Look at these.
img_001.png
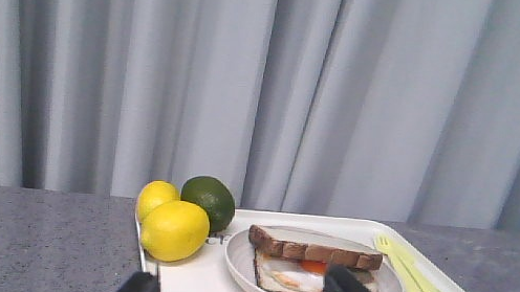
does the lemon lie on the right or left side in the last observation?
Left.
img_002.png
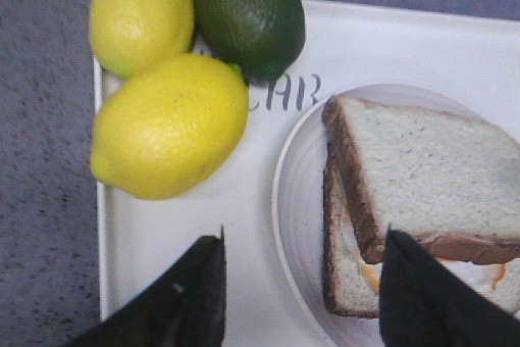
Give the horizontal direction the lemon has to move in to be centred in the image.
Right.
